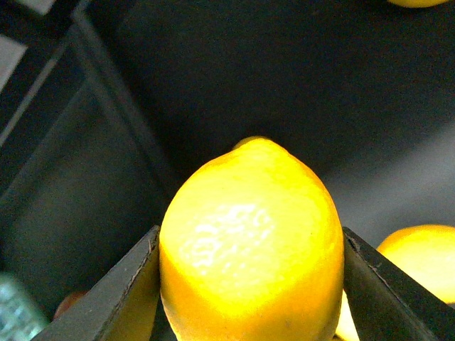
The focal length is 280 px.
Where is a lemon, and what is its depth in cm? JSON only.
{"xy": [253, 241], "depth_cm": 7.6}
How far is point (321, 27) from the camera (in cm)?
34.4
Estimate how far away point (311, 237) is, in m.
0.078
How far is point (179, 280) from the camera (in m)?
0.080
